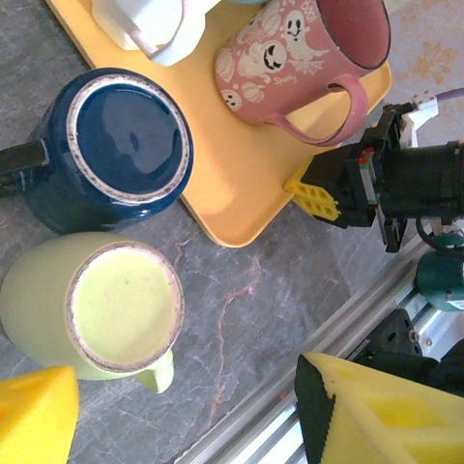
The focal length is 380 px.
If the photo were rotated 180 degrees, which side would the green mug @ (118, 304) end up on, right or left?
right
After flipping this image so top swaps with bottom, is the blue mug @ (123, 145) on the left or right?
left
